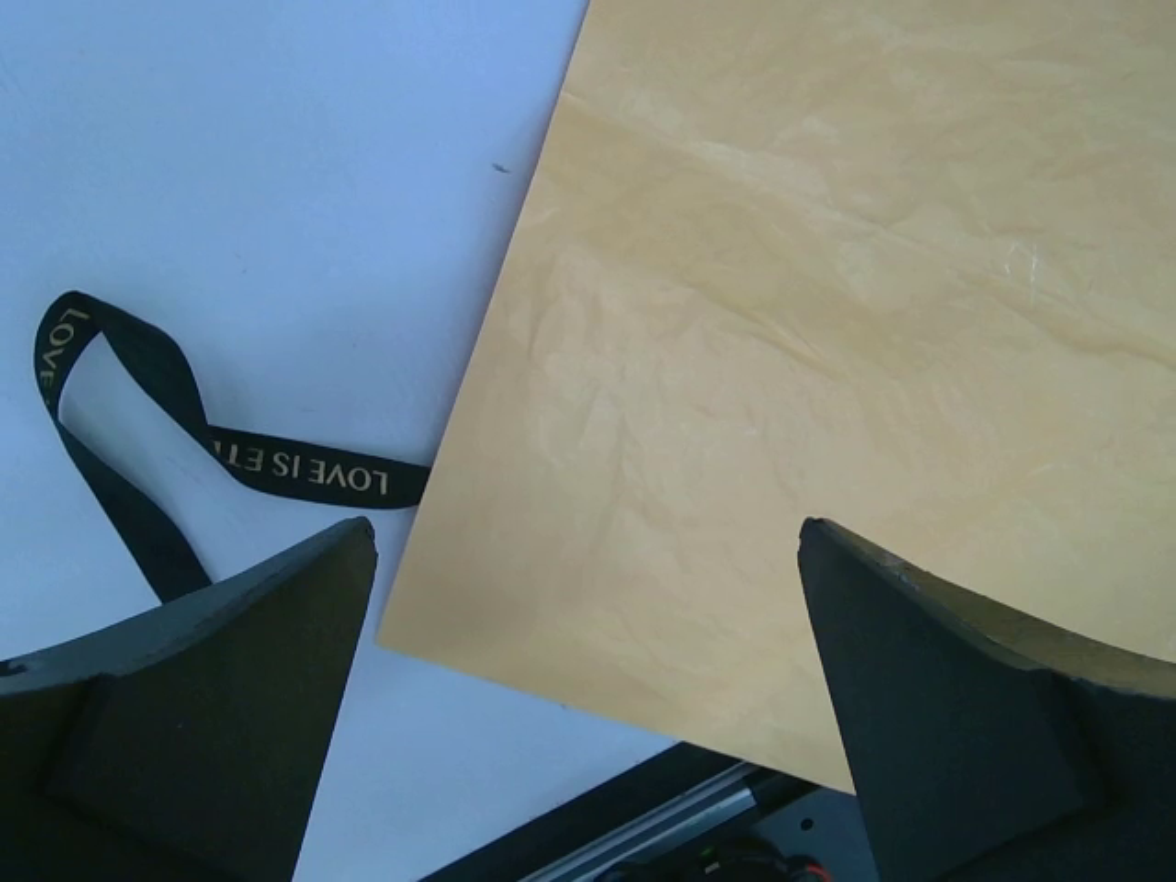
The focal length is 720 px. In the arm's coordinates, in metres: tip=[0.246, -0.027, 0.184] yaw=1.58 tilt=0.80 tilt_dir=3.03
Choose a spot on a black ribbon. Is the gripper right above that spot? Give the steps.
Black ribbon: at (296, 469)
Where the gripper would land: (541, 459)
Error right in the picture ≈ -0.102 m
Error up in the picture ≈ -0.003 m
Picture right, in the arm's axes = (cos(yaw), sin(yaw)) = (cos(1.58), sin(1.58)) = (-0.009, 1.000)
Picture up, in the arm's axes = (-sin(yaw), cos(yaw)) = (-1.000, -0.009)
Move = error right × picture right + error up × picture up = -0.102 × (-0.009, 1.000) + (-0.003) × (-1.000, -0.009) = (0.004, -0.102) m
Target = tip + move = (0.246, -0.027) + (0.004, -0.102) = (0.250, -0.129) m
Length of the move = √(0.004² + (-0.102)²) = 0.102 m
Lined up (within 0.02 m)? 0.102 ≥ 0.02, so no
